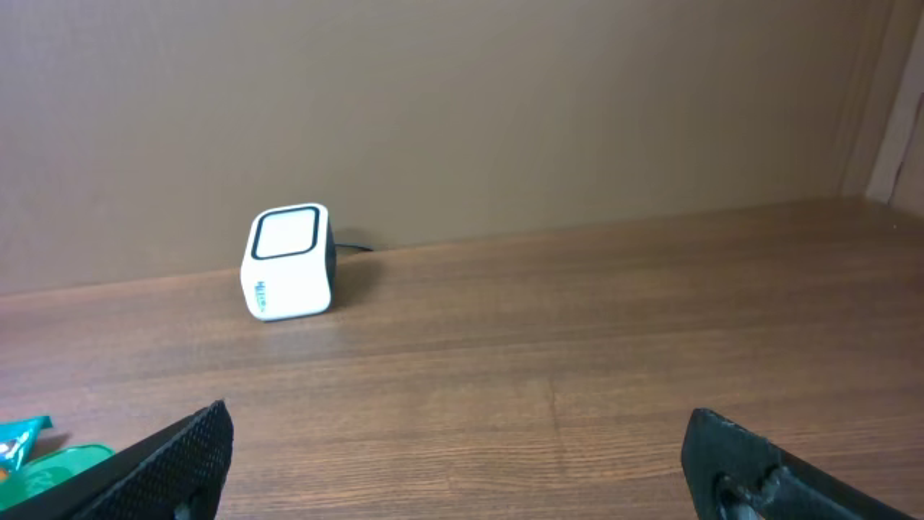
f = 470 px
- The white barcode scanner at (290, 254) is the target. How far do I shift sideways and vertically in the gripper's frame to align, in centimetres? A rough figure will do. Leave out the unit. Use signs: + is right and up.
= [-18, -13]
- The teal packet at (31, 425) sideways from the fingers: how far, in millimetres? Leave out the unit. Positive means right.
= -336
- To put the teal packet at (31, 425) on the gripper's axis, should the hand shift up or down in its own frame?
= down
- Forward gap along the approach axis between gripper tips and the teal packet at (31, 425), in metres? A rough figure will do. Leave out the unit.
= 0.20
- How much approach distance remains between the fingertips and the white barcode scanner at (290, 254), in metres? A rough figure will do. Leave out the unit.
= 0.38
